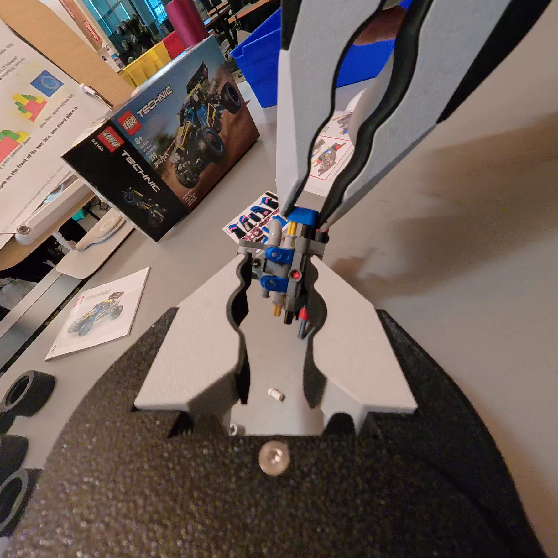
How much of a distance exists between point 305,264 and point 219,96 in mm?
366

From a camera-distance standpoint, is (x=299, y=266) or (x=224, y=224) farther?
(x=224, y=224)

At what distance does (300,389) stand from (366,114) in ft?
0.543

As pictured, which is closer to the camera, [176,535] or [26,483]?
[176,535]

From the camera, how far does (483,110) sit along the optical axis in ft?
0.838

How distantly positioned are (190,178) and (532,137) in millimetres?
378

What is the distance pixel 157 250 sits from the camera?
366mm

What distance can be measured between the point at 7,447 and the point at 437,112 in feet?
1.325

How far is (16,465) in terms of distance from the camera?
0.749 ft

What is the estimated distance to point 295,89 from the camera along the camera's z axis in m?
0.096

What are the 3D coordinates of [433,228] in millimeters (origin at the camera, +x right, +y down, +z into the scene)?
(121, -39, 201)

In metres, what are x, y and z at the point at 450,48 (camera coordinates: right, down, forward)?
(0.061, -0.082, 0.092)

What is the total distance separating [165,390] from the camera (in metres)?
0.065

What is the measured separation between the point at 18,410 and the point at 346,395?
1.173ft

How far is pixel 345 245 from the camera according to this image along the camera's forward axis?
0.227 metres

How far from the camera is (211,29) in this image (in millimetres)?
3974

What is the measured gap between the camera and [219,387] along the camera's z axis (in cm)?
6.7

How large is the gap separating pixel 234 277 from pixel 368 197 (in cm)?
19.3

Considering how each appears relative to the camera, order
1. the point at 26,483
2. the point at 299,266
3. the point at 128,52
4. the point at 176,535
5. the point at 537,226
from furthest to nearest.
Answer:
the point at 128,52 → the point at 26,483 → the point at 537,226 → the point at 299,266 → the point at 176,535

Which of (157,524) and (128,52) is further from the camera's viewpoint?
(128,52)

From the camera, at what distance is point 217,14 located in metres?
3.397

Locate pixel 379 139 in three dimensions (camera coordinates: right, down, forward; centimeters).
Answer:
(4.2, -5.8, 10.7)

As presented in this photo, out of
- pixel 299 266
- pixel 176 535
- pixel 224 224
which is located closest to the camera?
pixel 176 535
